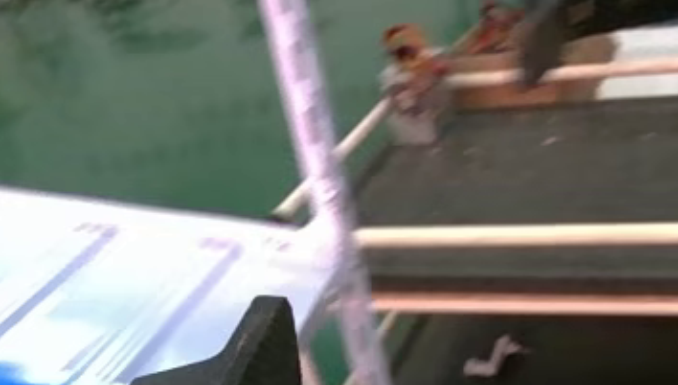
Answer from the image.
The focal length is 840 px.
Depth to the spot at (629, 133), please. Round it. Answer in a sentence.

In this image, the depth of the spot at (629, 133) is roughly 1.48 m.

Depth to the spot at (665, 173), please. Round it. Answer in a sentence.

In this image, the depth of the spot at (665, 173) is roughly 1.30 m.

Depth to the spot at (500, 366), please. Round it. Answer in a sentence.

In this image, the depth of the spot at (500, 366) is roughly 1.46 m.

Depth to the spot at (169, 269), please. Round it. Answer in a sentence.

In this image, the depth of the spot at (169, 269) is roughly 0.72 m.

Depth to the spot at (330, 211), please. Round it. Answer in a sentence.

In this image, the depth of the spot at (330, 211) is roughly 0.66 m.

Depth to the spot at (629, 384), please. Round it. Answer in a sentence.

In this image, the depth of the spot at (629, 384) is roughly 1.36 m.

